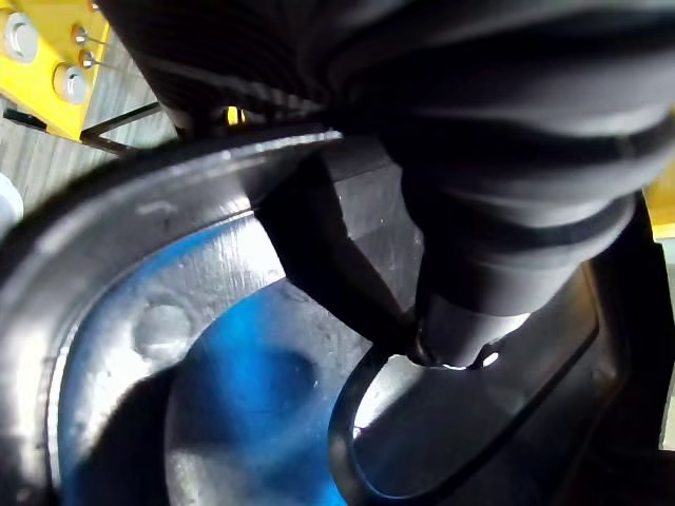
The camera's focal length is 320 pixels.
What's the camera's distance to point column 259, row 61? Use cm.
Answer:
About 7.4 centimeters
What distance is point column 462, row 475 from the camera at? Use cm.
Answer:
About 15.5 centimeters
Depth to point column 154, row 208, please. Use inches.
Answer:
About 3.1 inches
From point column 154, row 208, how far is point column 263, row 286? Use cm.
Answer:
About 3.4 centimeters
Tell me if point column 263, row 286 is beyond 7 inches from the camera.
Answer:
No
